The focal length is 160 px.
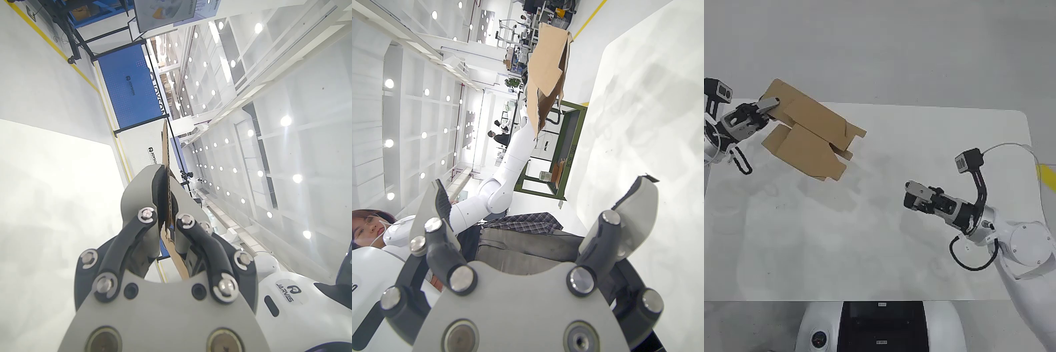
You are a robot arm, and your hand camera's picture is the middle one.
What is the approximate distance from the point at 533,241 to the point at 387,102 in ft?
16.877

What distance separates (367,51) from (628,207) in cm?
529.3

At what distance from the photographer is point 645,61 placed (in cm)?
33.2

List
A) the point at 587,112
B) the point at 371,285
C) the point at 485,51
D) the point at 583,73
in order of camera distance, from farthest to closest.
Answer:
the point at 485,51, the point at 583,73, the point at 587,112, the point at 371,285

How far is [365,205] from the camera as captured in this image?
356.7 centimetres

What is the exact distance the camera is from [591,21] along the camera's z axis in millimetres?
1863

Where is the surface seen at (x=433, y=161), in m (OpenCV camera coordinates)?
(-3.370, -0.523, 5.619)

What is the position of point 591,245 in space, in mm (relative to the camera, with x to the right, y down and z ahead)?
(29, 31, 72)

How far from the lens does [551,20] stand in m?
2.828

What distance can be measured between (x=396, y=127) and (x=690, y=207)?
550.7 cm

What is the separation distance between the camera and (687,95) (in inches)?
9.41

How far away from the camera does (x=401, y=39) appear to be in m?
3.430

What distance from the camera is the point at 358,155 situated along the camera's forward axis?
3.255 m

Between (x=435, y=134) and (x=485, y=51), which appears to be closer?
(x=485, y=51)

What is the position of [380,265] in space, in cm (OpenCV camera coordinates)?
(-27.9, 16.9, 28.8)

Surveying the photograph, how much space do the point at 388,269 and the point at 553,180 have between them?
1035 mm

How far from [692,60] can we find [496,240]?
81.7 cm

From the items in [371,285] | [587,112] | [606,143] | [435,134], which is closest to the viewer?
[371,285]

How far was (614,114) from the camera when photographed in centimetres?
43.0

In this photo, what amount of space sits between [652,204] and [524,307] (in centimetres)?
7.3

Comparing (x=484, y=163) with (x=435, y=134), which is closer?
(x=435, y=134)

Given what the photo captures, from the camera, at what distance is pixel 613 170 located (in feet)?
1.359

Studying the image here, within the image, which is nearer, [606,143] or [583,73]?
[606,143]
